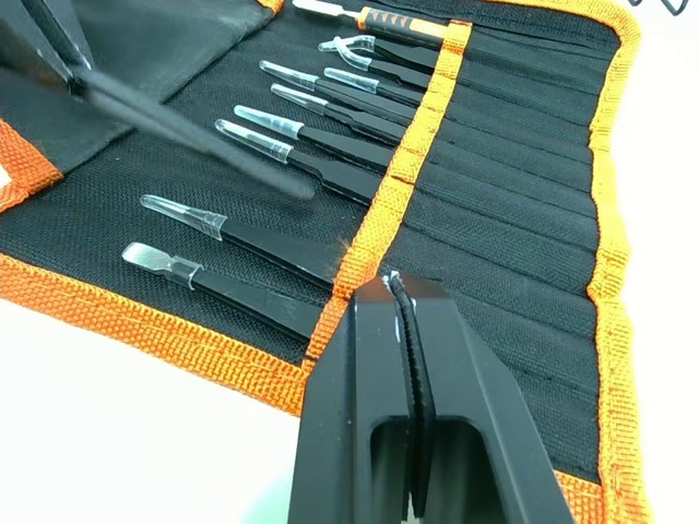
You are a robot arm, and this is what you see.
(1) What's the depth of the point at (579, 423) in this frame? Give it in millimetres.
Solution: Roughly 91 mm.
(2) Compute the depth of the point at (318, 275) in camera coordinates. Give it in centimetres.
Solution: Roughly 10.8 cm.
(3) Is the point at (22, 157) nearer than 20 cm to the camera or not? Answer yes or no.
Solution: Yes.
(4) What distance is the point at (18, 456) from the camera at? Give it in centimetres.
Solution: Close to 8.2 cm.
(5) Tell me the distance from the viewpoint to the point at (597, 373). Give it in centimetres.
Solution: The point at (597, 373) sits about 9.7 cm away.
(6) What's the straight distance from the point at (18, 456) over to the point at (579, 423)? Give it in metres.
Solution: Around 0.114 m, point to point.
